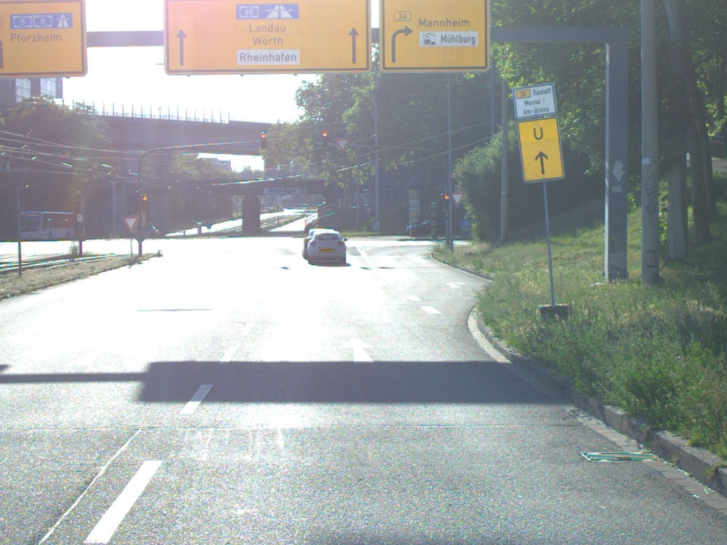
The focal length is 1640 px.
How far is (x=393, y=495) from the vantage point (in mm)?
9746

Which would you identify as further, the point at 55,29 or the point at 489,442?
the point at 55,29

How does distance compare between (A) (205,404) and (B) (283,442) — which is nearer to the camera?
(B) (283,442)

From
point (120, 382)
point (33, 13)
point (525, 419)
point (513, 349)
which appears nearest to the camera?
point (525, 419)

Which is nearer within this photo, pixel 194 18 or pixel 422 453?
pixel 422 453

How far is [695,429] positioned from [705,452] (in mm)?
1053

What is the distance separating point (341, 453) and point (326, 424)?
73.3 inches

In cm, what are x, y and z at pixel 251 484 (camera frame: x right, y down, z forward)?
(-69, 130, 1009)

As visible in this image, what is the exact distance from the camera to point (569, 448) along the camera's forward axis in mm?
12046

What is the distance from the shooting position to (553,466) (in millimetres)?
11077

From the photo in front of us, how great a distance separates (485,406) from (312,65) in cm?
2182

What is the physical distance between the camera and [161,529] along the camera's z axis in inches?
340

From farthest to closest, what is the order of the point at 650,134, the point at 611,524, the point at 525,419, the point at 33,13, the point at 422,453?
the point at 650,134
the point at 33,13
the point at 525,419
the point at 422,453
the point at 611,524

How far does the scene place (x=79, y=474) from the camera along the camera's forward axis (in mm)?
10502

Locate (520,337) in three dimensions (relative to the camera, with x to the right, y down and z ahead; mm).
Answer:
(2100, 865, 21965)

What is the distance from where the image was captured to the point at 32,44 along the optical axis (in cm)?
3565

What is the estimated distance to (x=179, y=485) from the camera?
10079 millimetres

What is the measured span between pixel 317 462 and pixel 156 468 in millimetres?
1090

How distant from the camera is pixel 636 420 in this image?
12.8 metres

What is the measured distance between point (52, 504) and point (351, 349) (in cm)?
1303

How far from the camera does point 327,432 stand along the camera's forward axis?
12.9 meters

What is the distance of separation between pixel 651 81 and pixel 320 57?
847 cm

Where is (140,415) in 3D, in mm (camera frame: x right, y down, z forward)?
(-1903, 1215, 14034)
